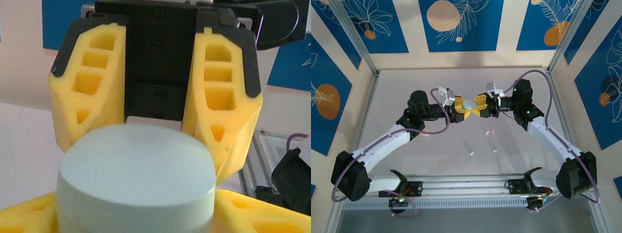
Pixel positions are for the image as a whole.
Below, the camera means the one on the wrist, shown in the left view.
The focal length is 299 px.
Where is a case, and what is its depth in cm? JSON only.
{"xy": [134, 193], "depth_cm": 6.3}
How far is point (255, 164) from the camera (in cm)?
62.5
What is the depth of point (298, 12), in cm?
22.1
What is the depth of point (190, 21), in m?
0.146
